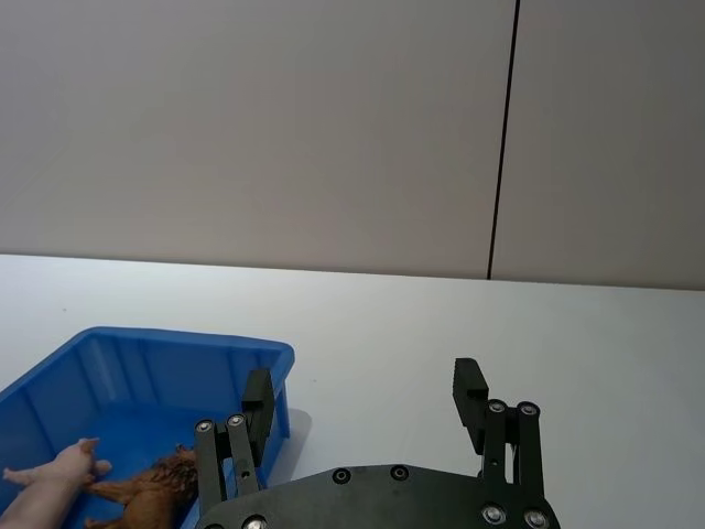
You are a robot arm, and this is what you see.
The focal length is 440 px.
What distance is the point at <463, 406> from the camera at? About 16.2cm.
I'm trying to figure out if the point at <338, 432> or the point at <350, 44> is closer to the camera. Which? The point at <338, 432>.
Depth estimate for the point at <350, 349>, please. About 43.1cm.
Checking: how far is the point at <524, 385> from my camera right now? About 37.7cm.
